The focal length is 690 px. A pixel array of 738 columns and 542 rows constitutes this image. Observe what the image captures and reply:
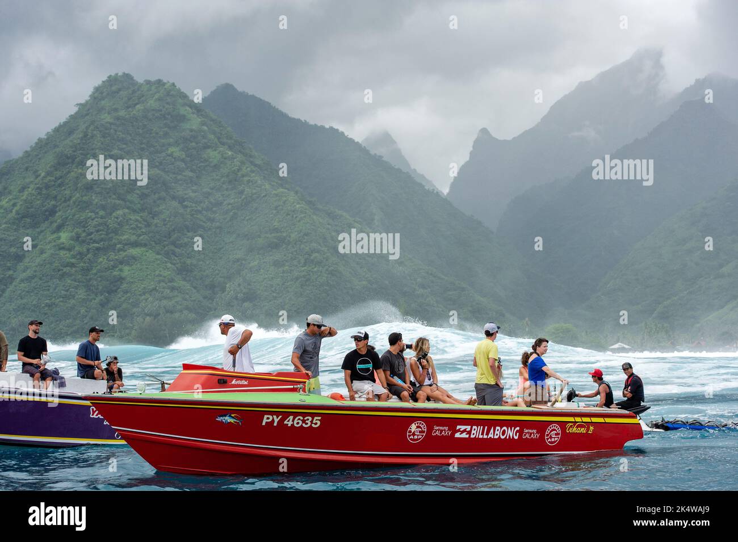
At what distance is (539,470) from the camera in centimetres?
942

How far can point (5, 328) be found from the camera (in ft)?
244

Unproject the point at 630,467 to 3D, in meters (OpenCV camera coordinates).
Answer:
(3.73, 2.81, 9.88)

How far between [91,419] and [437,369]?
2179 cm

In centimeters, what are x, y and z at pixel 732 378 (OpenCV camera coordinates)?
(1577, 468, 3005)

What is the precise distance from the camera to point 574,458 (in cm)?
1032

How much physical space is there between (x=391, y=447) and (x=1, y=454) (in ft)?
21.2

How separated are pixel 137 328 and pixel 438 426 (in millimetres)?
74676

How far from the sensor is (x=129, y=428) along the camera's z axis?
27.8 feet

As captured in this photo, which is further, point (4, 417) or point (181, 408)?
point (4, 417)

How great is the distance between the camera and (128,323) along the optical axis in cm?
7925

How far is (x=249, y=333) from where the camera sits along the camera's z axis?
1014 cm

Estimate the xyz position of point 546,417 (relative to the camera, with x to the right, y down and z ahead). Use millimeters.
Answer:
(2562, 2123, 10008)

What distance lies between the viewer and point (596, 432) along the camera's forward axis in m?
10.7

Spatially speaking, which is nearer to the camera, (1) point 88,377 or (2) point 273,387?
(2) point 273,387

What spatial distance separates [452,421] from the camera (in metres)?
9.29

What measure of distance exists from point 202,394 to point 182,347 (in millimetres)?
70898

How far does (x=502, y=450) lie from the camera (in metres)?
9.74

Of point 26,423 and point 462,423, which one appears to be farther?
point 26,423

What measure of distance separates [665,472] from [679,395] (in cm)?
1505
